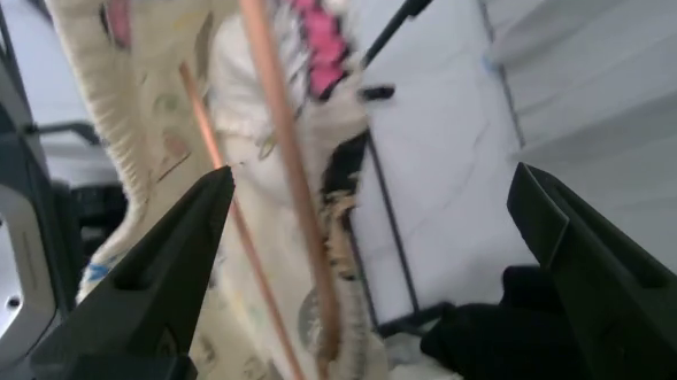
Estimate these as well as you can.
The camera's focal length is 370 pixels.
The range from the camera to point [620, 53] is 4 ft.
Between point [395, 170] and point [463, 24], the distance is 2 ft.
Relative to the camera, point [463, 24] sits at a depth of 5 ft.
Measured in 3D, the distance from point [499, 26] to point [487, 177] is 2 ft.
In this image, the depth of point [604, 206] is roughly 4 ft.
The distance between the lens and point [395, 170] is 4 ft.
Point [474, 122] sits 5 ft from the camera.
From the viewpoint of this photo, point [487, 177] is 4 ft away.
